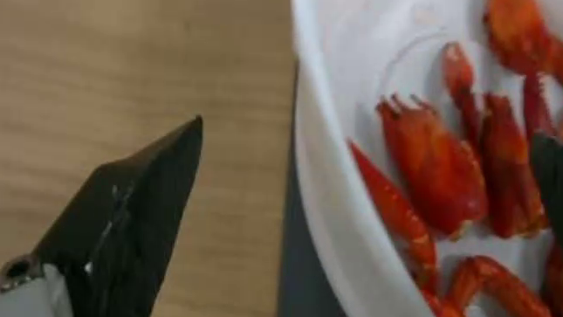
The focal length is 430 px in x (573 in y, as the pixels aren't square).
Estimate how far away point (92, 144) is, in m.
0.183
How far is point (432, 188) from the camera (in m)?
0.187
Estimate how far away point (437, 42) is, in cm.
23.5
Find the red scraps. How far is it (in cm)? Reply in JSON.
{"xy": [437, 170], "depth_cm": 18.7}
